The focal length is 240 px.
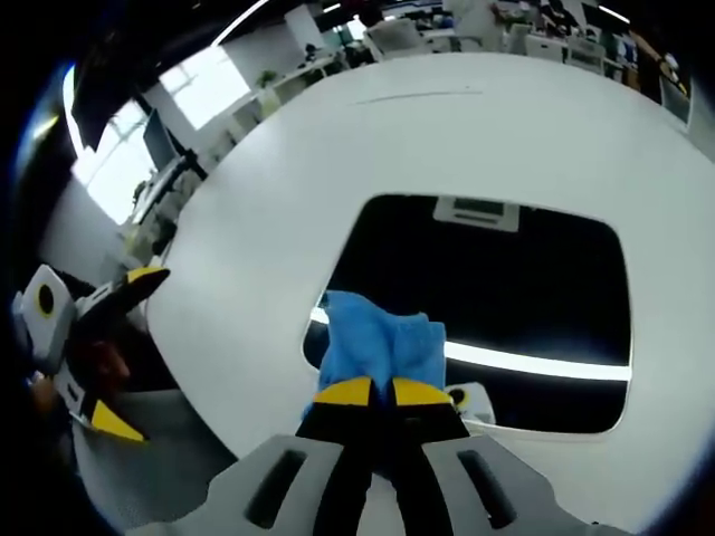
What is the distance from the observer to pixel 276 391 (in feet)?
0.50

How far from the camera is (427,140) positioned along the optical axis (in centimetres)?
24.9

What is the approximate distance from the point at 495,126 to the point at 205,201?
58.6cm

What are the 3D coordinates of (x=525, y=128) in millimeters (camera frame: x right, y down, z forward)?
(200, -186, 210)

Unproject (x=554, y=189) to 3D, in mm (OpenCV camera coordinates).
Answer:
(170, -78, 157)

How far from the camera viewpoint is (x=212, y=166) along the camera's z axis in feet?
11.58

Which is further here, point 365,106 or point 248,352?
point 365,106

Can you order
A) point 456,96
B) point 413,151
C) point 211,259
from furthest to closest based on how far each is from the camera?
1. point 456,96
2. point 211,259
3. point 413,151

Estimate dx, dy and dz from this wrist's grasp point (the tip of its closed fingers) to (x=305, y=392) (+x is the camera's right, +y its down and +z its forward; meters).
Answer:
(-0.057, 0.028, 0.019)

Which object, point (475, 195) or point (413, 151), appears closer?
point (475, 195)

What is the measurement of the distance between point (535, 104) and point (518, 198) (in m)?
0.27

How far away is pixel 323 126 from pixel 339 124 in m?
0.04

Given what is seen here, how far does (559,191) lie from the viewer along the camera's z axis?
15.4 centimetres

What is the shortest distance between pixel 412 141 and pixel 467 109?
0.403 ft

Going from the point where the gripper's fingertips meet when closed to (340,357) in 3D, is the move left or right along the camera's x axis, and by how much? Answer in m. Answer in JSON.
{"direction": "left", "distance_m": 0.027}

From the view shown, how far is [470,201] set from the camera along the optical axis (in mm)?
175

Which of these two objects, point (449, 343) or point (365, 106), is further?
point (365, 106)

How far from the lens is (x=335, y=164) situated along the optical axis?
0.28 meters

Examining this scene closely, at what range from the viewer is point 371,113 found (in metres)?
0.35

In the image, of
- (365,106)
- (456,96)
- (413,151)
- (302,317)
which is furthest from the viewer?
(365,106)

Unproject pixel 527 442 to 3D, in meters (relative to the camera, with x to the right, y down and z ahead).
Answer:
(0.090, 0.097, 0.085)

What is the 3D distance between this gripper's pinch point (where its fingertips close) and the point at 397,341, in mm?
26

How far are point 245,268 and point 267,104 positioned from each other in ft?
12.66

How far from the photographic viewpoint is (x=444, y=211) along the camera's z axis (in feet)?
0.59

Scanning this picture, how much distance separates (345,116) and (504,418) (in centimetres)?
49.0

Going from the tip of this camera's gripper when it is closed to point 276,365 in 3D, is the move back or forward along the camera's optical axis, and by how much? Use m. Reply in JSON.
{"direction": "forward", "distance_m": 0.037}

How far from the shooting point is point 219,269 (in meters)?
0.26
